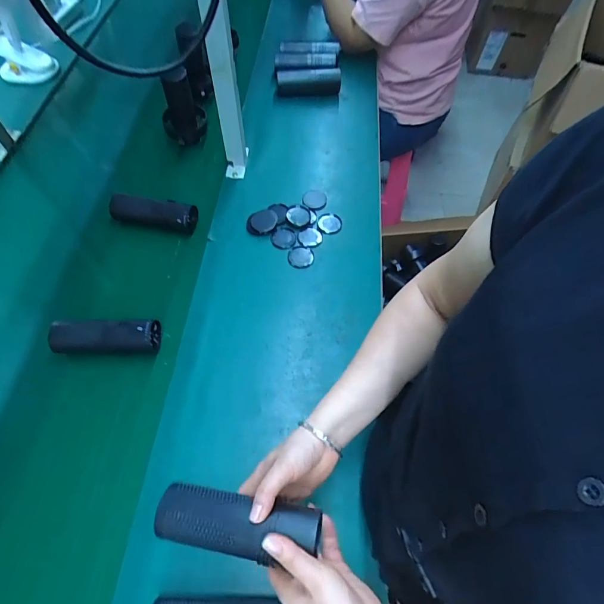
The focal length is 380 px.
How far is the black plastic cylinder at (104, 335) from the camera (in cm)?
62.3
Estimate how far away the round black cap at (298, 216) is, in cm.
77.5
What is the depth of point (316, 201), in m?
0.806
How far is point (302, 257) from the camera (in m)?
0.733
